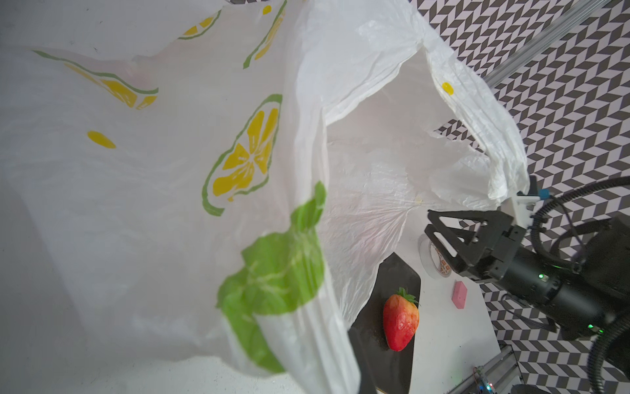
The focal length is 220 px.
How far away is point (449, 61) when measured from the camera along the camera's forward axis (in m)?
0.174

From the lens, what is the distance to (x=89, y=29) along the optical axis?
0.860 feet

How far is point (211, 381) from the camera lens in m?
0.223

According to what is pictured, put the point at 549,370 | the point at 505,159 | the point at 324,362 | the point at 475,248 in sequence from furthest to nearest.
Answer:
the point at 549,370, the point at 475,248, the point at 505,159, the point at 324,362

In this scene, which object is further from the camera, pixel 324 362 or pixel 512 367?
pixel 512 367

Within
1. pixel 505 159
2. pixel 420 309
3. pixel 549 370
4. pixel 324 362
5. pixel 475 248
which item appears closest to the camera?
pixel 324 362

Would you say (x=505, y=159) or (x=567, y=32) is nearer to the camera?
(x=505, y=159)

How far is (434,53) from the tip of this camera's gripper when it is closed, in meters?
0.191

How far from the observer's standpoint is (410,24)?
0.477ft

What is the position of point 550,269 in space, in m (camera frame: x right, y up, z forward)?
(0.247, -0.063, 0.248)

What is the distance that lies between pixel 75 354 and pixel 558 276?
46.6 cm

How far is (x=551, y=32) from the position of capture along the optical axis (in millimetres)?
555

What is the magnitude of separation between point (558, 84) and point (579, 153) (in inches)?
6.87

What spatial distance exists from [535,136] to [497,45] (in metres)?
0.252

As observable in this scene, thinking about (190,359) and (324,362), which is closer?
(324,362)

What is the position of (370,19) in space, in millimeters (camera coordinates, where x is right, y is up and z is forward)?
(22, 99, 124)

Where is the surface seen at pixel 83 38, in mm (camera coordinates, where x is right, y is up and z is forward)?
(-283, 181, 253)

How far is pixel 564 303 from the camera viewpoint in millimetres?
238

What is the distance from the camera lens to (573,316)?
0.236m

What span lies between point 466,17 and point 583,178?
44.7cm

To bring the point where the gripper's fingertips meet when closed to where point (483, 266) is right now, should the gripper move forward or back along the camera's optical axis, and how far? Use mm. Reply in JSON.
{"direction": "forward", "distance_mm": 161}

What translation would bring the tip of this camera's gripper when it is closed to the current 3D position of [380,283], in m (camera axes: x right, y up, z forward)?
(0.088, -0.073, 0.296)

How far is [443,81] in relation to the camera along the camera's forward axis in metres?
0.172

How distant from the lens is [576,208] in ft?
1.663

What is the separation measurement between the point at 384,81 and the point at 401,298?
32.4 centimetres

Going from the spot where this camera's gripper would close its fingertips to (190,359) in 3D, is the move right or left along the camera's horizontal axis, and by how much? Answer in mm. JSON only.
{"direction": "left", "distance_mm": 139}

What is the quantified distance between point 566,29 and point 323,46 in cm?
80.2
